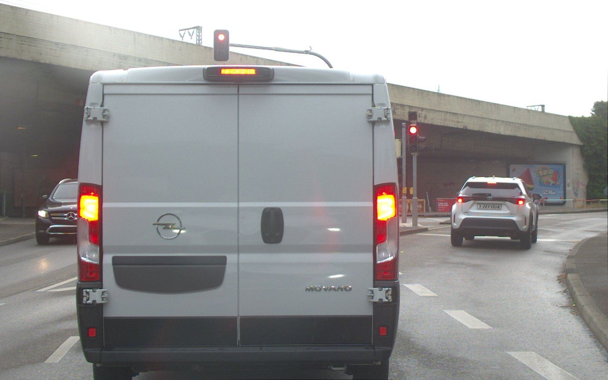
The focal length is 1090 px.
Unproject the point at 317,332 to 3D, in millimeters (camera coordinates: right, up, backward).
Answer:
(95, -900, -6703)

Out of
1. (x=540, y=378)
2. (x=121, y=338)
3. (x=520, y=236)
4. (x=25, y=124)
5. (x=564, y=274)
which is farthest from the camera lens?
(x=25, y=124)

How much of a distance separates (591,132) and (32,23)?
1774 inches

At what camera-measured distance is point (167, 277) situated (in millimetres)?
6663

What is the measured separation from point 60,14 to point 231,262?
108 feet

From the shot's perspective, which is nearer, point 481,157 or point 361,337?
point 361,337

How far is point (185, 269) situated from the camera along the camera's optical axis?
6604mm

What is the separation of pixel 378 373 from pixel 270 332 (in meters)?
0.71

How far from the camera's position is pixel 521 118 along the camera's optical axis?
64411mm

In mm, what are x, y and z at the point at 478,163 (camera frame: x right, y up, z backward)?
(11767, 1467, -72105)

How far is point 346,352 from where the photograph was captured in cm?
672

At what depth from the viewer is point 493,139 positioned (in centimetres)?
6705

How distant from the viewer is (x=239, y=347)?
262 inches

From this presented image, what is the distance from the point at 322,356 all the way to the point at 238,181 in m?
1.18

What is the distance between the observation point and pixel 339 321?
672 centimetres

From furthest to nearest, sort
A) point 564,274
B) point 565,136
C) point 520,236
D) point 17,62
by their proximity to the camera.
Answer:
1. point 565,136
2. point 17,62
3. point 520,236
4. point 564,274

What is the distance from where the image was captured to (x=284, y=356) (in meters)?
6.61

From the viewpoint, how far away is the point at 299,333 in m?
6.70

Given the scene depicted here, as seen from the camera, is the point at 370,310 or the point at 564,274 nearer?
the point at 370,310

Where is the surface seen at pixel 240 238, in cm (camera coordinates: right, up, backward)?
(-38, -32, -667)

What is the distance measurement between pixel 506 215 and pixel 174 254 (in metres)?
17.4

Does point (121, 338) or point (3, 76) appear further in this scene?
point (3, 76)

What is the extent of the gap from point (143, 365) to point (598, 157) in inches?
2755
